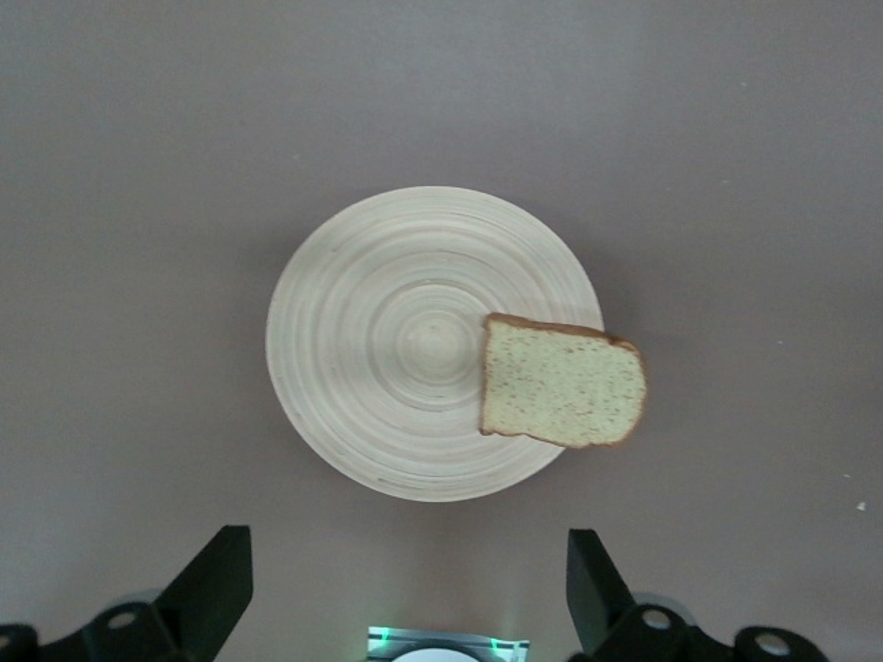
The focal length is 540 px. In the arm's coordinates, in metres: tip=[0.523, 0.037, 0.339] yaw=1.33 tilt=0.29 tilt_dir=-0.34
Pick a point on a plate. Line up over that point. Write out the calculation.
Plate: at (384, 297)
Spot straight below the gripper: (443, 269)
Error right in the picture: about -0.054 m
Error up in the picture: about -0.025 m
Picture right, in the arm's axes = (cos(yaw), sin(yaw)) = (cos(1.33), sin(1.33)) = (0.238, 0.971)
Picture up, in the arm's axes = (-sin(yaw), cos(yaw)) = (-0.971, 0.238)
Move = error right * picture right + error up * picture up = -0.054 * (0.238, 0.971) + (-0.025) * (-0.971, 0.238) = (0.011, -0.058) m
Goal = tip + move = (0.523, 0.037) + (0.011, -0.058) = (0.534, -0.021) m
Length of the move = sqrt(0.011^2 + (-0.058)^2) = 0.059 m
Lined up before moving (within 0.02 m)? 0.059 >= 0.02, so no
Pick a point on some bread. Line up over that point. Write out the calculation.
Bread: at (566, 385)
Spot straight below the gripper: (443, 269)
Error right in the picture: about 0.105 m
Error up in the picture: about -0.095 m
Picture right, in the arm's axes = (cos(yaw), sin(yaw)) = (cos(1.33), sin(1.33)) = (0.238, 0.971)
Picture up, in the arm's axes = (-sin(yaw), cos(yaw)) = (-0.971, 0.238)
Move = error right * picture right + error up * picture up = 0.105 * (0.238, 0.971) + (-0.095) * (-0.971, 0.238) = (0.117, 0.079) m
Goal = tip + move = (0.523, 0.037) + (0.117, 0.079) = (0.640, 0.116) m
Length of the move = sqrt(0.117^2 + 0.079^2) = 0.141 m
Lined up before moving (within 0.02 m)? 0.141 >= 0.02, so no
